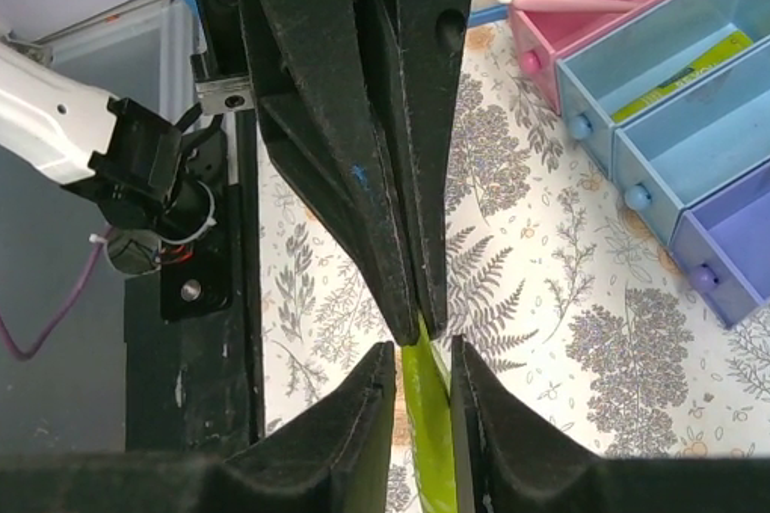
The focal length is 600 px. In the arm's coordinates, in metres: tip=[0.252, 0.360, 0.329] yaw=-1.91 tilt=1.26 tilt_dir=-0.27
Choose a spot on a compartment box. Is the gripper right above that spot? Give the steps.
Compartment box: pixel (761, 236)
Spot straight below the gripper: (527, 457)
Gap right in the image: about 0.182 m
Gap up in the image: about 0.151 m
Image right, in the arm's axes = (cos(yaw), sin(yaw)) = (cos(-1.91), sin(-1.91)) = (-0.333, -0.943)
Image up, in the arm's axes = (-sin(yaw), cos(yaw)) = (0.943, -0.333)
Move = gap right * image right + gap up * image up = 0.182 * (-0.333, -0.943) + 0.151 * (0.943, -0.333) = (0.082, -0.222) m
Goal = tip + move = (0.252, 0.360) + (0.082, -0.222) = (0.334, 0.138) m
Length of the move = sqrt(0.082^2 + (-0.222)^2) = 0.237 m
Lined up (within 0.02 m)? 0.237 >= 0.02, so no
